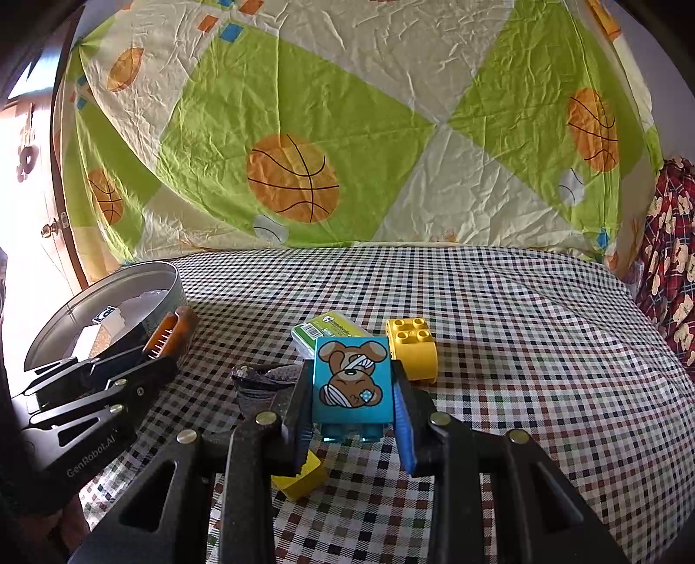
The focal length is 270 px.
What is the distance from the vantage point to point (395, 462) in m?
0.144

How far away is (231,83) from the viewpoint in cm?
30.0

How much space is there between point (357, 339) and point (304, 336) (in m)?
0.118

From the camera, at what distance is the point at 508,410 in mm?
164

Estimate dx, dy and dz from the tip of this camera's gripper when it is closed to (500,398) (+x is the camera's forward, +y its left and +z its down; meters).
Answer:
(0.047, -0.116, 0.042)

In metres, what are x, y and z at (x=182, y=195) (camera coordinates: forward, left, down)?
(0.430, 0.340, -0.209)

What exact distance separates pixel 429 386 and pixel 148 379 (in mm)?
198

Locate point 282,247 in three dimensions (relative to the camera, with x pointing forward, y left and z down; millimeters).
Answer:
(488, 129, -98)

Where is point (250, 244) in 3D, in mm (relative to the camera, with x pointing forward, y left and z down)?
(493, 198, -106)

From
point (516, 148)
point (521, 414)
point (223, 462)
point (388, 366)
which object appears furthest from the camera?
point (516, 148)

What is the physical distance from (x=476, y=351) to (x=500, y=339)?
3.5 cm

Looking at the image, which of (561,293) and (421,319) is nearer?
(421,319)

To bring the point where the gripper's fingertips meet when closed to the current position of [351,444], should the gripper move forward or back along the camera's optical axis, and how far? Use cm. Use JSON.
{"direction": "forward", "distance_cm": 3.0}

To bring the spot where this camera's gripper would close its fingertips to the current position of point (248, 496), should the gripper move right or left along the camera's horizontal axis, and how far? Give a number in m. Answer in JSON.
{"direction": "left", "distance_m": 0.024}

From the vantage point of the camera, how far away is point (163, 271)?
1.027ft

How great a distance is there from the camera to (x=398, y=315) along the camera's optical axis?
27.9 cm

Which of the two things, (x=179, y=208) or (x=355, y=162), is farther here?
(x=179, y=208)

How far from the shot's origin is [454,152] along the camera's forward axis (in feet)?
1.117

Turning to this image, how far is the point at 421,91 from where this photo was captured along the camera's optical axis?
0.295 metres

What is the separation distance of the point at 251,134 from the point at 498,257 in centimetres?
44.5

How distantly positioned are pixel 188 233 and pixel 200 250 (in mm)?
48

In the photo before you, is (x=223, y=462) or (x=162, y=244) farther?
(x=162, y=244)

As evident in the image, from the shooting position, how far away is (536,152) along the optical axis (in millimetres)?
305

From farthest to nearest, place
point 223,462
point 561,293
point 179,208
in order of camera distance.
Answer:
point 179,208, point 561,293, point 223,462

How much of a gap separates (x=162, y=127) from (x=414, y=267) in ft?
1.767

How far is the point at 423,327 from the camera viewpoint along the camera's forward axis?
0.665 ft

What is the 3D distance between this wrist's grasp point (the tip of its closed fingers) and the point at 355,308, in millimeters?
174
